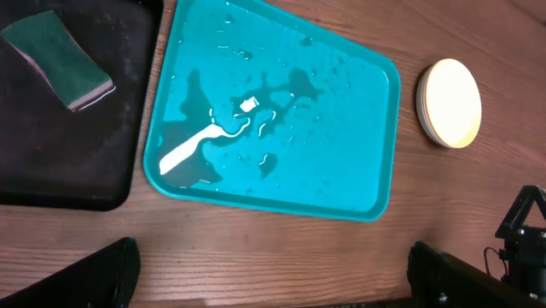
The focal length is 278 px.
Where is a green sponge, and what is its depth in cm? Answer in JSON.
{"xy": [59, 60], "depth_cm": 29.1}
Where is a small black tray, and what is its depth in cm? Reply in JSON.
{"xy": [60, 162], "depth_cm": 31.1}
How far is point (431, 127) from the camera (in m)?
0.54
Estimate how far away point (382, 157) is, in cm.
51.5
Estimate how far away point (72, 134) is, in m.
0.32
